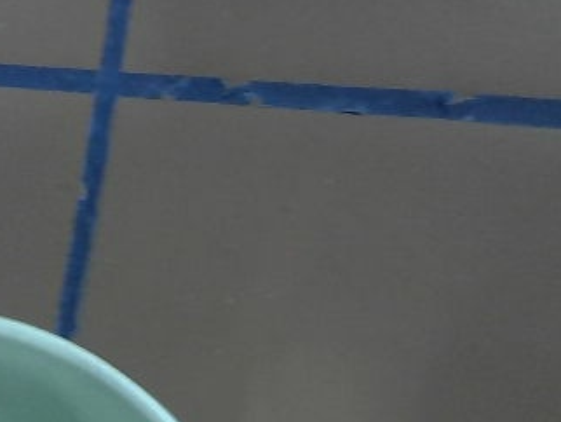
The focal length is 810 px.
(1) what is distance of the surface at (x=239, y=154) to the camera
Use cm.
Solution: 30.0 centimetres.
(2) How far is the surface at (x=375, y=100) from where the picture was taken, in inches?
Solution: 11.5 inches.
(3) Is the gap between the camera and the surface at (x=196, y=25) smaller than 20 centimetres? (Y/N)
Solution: N.
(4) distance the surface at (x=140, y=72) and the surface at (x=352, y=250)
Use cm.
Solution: 11.0 centimetres.
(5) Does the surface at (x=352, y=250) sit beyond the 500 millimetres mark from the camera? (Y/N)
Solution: N.
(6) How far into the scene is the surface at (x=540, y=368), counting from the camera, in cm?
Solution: 26.5 centimetres.
